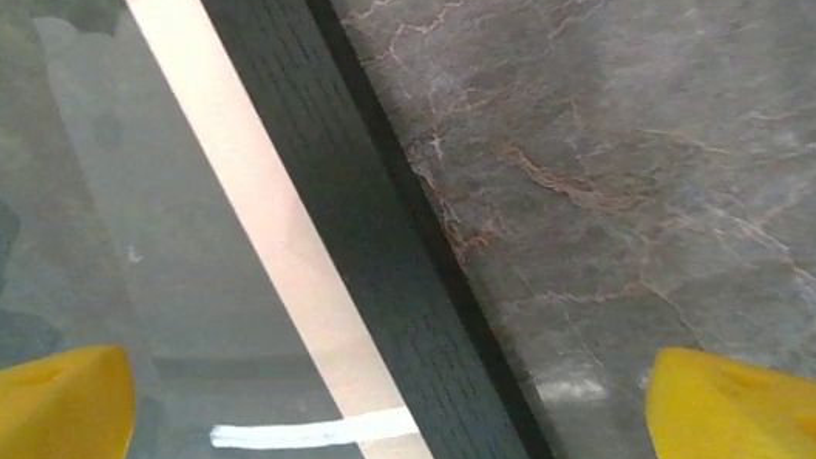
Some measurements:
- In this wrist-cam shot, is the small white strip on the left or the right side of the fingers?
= left
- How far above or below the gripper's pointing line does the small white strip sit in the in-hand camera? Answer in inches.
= 2.4 down
